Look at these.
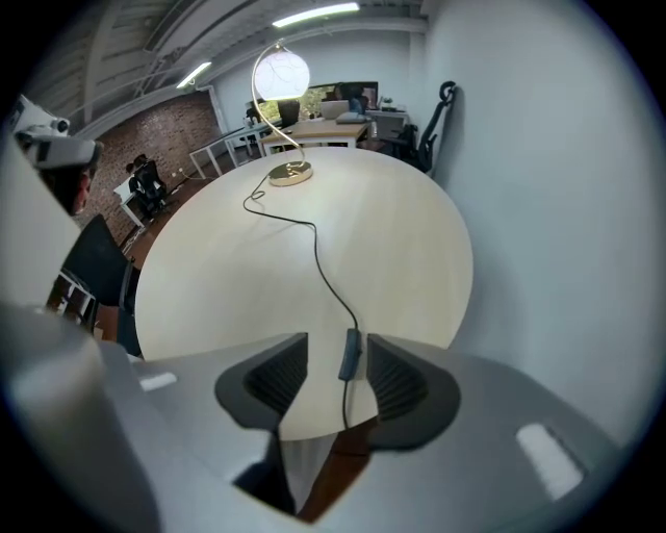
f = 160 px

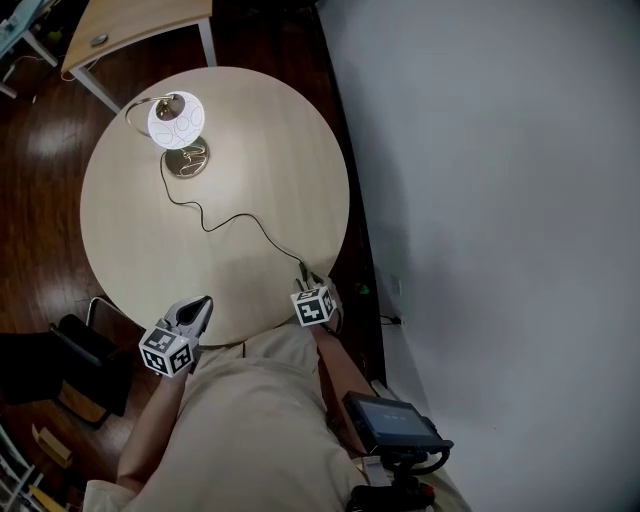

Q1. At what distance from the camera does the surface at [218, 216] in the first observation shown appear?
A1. ~15.8 inches

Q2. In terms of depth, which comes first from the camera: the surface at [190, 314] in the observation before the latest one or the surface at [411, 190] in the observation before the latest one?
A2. The surface at [190, 314] in the observation before the latest one

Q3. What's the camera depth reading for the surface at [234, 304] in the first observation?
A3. ~9.2 inches

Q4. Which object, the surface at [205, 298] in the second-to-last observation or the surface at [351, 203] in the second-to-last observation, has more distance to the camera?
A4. The surface at [351, 203] in the second-to-last observation

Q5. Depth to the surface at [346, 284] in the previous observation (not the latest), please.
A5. ~9.5 inches

